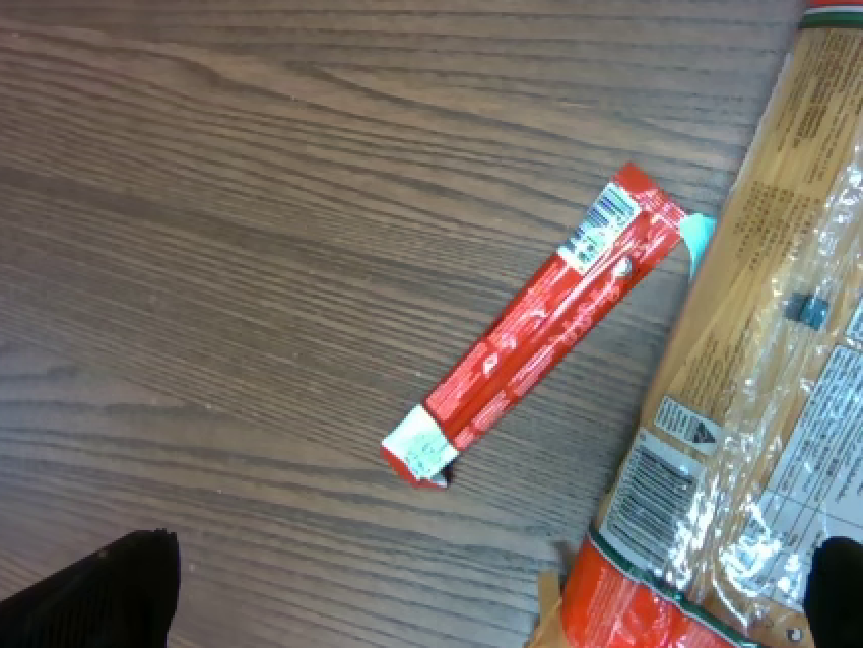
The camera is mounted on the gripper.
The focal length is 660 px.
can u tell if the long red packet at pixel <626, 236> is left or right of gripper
I'm going with right.
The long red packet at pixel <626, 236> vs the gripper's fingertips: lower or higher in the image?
The long red packet at pixel <626, 236> is higher in the image.
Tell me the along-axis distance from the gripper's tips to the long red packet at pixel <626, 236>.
The long red packet at pixel <626, 236> is 16.0 cm ahead.
